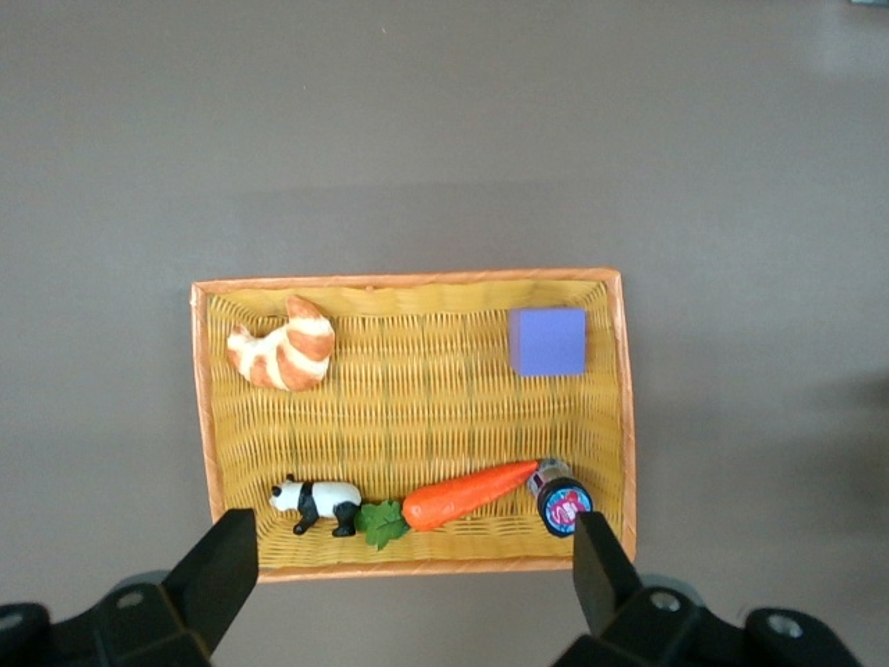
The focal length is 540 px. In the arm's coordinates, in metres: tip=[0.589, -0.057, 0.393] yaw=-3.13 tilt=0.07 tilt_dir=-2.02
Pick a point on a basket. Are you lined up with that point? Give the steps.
Basket: at (421, 402)
Going straight down, the gripper lands at: (427, 392)
Gap right in the image ≈ -0.006 m
Gap up in the image ≈ -0.011 m
Image right, in the arm's axes = (cos(yaw), sin(yaw)) = (cos(-3.13), sin(-3.13)) = (-1.000, -0.012)
Image up, in the arm's axes = (-sin(yaw), cos(yaw)) = (0.012, -1.000)
Move = gap right * image right + gap up * image up = -0.006 * (-1.000, -0.012) + (-0.011) * (0.012, -1.000) = (0.006, 0.011) m
New position = tip + move = (0.589, -0.057) + (0.006, 0.011) = (0.595, -0.046) m
Distance to move = sqrt(0.006^2 + 0.011^2) = 0.013 m
Lined up (within 0.02 m)? 0.013 < 0.02, so yes
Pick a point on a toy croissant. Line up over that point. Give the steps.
Toy croissant: at (285, 360)
Going straight down, the gripper lands at: (427, 392)
Gap right in the image ≈ -0.131 m
Gap up in the image ≈ 0.039 m
Image right, in the arm's axes = (cos(yaw), sin(yaw)) = (cos(-3.13), sin(-3.13)) = (-1.000, -0.012)
Image up, in the arm's axes = (-sin(yaw), cos(yaw)) = (0.012, -1.000)
Move = gap right * image right + gap up * image up = -0.131 * (-1.000, -0.012) + 0.039 * (0.012, -1.000) = (0.131, -0.037) m
New position = tip + move = (0.589, -0.057) + (0.131, -0.037) = (0.720, -0.094) m
Distance to move = sqrt(0.131^2 + (-0.037)^2) = 0.136 m
Already lined up (within 0.02 m)? 0.136 >= 0.02, so no
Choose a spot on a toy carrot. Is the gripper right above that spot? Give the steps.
Toy carrot: at (439, 503)
Going straight down, the gripper lands at: (427, 392)
Gap right in the image ≈ 0.010 m
Gap up in the image ≈ -0.108 m
Image right, in the arm's axes = (cos(yaw), sin(yaw)) = (cos(-3.13), sin(-3.13)) = (-1.000, -0.012)
Image up, in the arm's axes = (-sin(yaw), cos(yaw)) = (0.012, -1.000)
Move = gap right * image right + gap up * image up = 0.010 * (-1.000, -0.012) + (-0.108) * (0.012, -1.000) = (-0.011, 0.108) m
New position = tip + move = (0.589, -0.057) + (-0.011, 0.108) = (0.578, 0.051) m
Distance to move = sqrt((-0.011)^2 + 0.108^2) = 0.109 m
Lined up (within 0.02 m)? 0.109 >= 0.02, so no
